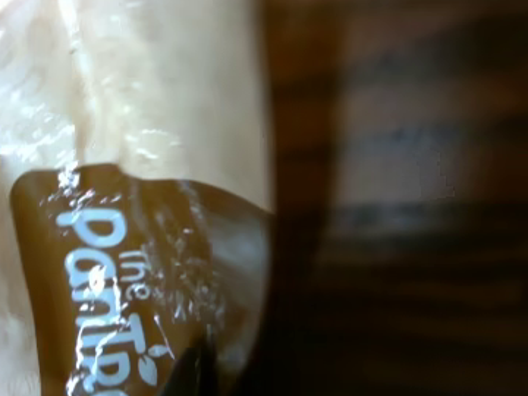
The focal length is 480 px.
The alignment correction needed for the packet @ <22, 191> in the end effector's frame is 42 mm to the left and 28 mm up.
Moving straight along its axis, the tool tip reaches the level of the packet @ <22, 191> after 27 mm.
